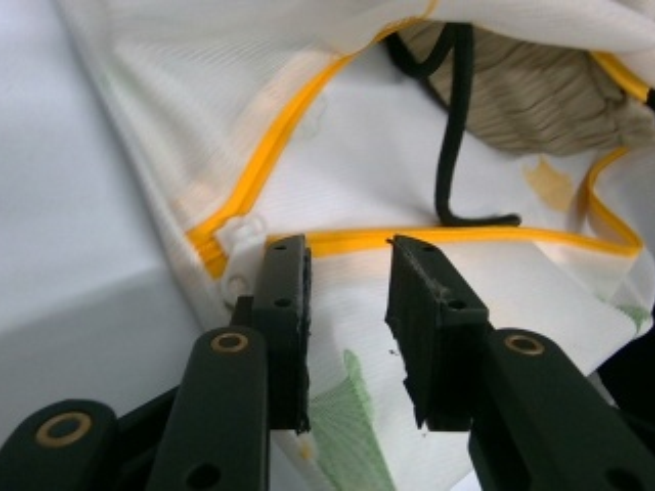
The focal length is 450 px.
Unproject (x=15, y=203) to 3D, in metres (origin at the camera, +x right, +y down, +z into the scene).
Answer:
(-0.070, -0.009, 0.096)

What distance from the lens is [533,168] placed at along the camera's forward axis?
0.750 feet

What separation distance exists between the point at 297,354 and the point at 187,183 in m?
0.05

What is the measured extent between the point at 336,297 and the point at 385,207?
0.05 meters

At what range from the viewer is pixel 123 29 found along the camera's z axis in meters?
0.12

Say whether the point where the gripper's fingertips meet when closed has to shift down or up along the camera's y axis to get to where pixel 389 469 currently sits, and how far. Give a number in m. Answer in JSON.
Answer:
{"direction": "down", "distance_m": 0.056}

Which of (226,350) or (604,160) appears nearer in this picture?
(226,350)

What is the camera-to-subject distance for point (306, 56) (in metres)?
0.15

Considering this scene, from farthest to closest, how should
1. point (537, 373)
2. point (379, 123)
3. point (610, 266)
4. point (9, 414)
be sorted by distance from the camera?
point (610, 266), point (379, 123), point (9, 414), point (537, 373)

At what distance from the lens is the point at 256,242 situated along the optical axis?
102 millimetres

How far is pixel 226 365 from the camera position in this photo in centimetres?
6.3

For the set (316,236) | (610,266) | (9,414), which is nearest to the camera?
(9,414)

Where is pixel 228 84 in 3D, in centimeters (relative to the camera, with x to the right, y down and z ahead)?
(-3.0, -4.8, 13.2)

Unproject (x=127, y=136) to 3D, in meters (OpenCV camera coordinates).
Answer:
(-0.052, -0.028, 0.113)

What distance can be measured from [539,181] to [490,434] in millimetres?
192

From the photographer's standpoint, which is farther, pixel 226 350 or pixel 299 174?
pixel 299 174

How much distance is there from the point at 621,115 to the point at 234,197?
0.17 m

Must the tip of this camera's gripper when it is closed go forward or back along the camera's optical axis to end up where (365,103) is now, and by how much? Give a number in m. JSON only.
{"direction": "forward", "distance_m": 0.054}

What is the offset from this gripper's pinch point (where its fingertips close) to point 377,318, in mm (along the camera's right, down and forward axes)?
(9, 14, 17)

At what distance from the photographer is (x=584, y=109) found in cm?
18.8

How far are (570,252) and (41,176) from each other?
216 millimetres

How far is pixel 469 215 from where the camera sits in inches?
7.59

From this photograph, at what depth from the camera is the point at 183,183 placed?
101mm

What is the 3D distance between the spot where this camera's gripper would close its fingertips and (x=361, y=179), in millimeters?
55

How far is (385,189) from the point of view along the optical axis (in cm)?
16.5

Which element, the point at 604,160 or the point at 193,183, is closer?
the point at 193,183

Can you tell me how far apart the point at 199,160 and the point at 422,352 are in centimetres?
6.7
